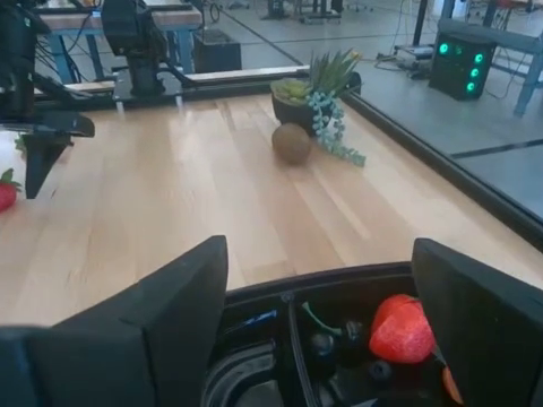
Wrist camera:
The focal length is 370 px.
Depth-wise, how much farther is pixel <526, 181> than pixel <499, 306>? Report lengths in inches. A rough figure will do. I'd say 78 inches.
Need the farther of the strawberry located at <401, 329> and pixel <413, 146> from the camera. Pixel <413, 146> is the more distant one.
Distance of pixel <27, 244> from the lens? Report lengths in inches. A rough figure will do. Estimated at 15 inches.
Compare pixel <164, 100> with pixel <483, 150>: which one is closer to the camera? Pixel <164, 100>, by the look of it.
Would pixel <440, 37> be more than 50 inches from the camera in this shot? Yes or no? Yes
